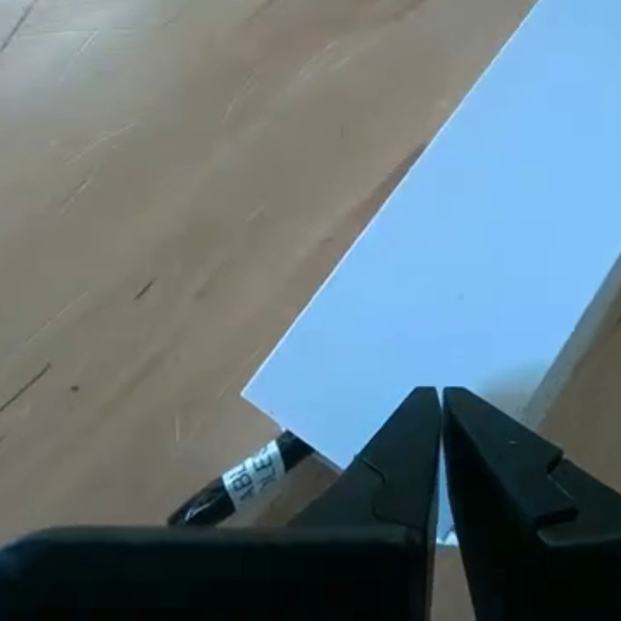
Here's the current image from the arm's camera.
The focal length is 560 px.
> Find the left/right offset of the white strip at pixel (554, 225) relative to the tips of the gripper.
3.0 centimeters right
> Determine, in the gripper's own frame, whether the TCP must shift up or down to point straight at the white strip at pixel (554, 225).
Up
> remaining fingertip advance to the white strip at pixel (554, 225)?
Approx. 3.6 centimeters
